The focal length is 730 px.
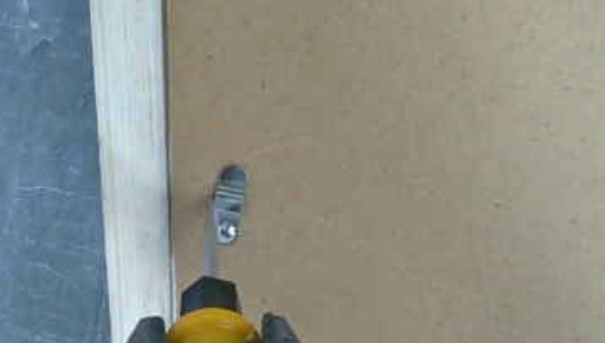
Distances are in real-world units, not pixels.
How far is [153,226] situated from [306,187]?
0.045 meters

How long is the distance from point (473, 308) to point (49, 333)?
0.128 meters

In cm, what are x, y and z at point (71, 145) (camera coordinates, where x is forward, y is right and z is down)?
(20.3, -6.6, -0.7)

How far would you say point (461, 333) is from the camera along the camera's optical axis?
0.212m

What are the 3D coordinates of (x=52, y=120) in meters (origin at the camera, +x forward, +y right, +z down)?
(0.202, -0.071, -0.014)

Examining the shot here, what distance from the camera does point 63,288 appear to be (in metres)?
0.214

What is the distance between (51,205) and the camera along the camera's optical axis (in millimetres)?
208

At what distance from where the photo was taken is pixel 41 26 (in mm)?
195

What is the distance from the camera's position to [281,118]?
0.652 feet

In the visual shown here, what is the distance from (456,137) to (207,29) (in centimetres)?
7.1

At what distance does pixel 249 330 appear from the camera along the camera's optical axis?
0.130m

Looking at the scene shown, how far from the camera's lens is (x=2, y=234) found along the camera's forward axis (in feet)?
0.691

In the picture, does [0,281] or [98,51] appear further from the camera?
[0,281]

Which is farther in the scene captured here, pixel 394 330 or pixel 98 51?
pixel 394 330

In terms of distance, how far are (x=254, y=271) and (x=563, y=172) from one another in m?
0.087

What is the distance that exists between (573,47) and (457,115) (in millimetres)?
31

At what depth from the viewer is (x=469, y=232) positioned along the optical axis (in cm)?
20.5

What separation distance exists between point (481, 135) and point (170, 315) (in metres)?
0.101

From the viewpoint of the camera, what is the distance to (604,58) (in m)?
0.191

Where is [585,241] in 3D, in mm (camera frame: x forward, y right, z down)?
(203, 76, 19)
